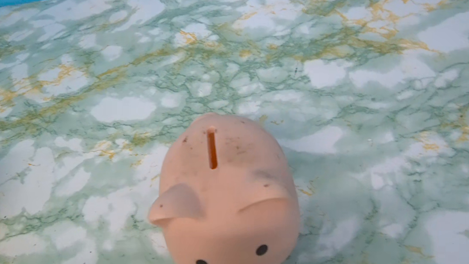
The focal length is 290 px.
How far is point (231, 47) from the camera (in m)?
0.37
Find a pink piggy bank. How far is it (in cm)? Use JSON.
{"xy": [228, 207], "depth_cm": 16.1}
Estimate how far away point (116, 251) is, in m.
0.27
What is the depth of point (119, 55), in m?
0.39
